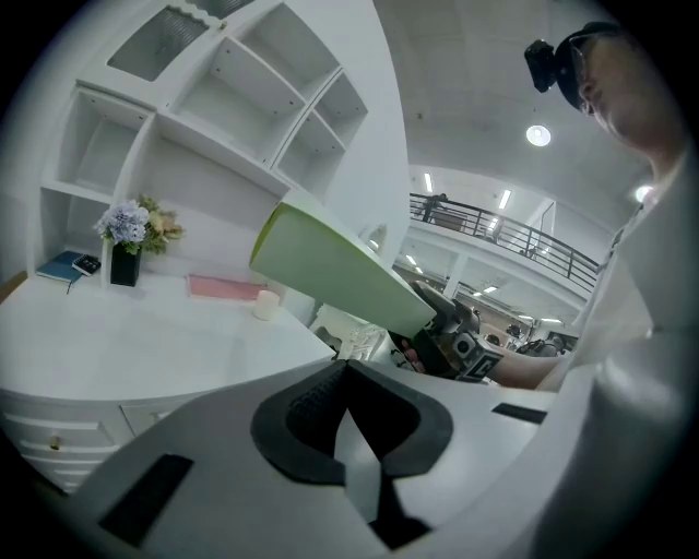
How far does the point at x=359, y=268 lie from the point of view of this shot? 138 millimeters
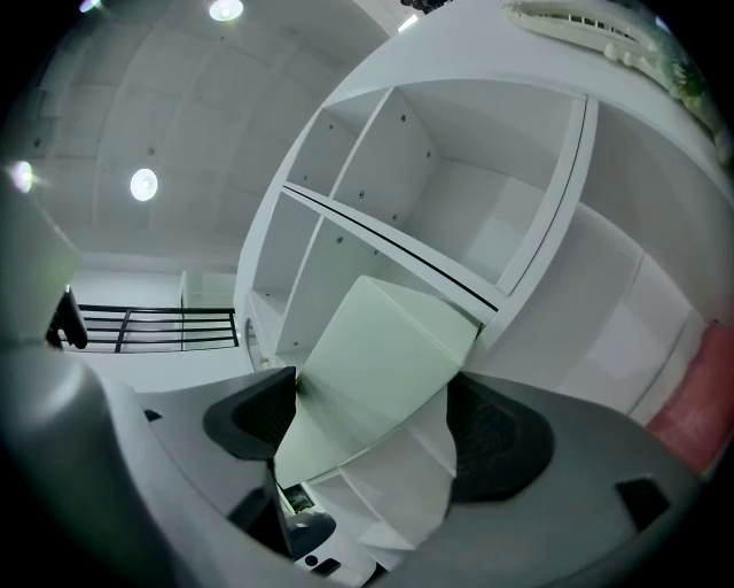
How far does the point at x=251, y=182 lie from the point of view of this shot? 2803 millimeters
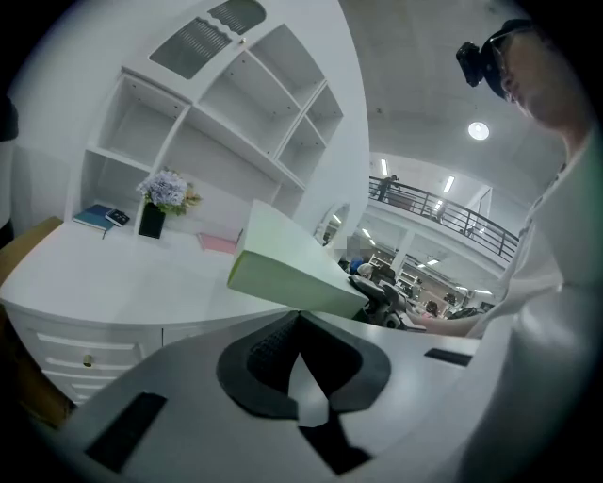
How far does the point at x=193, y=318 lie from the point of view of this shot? 259 millimeters
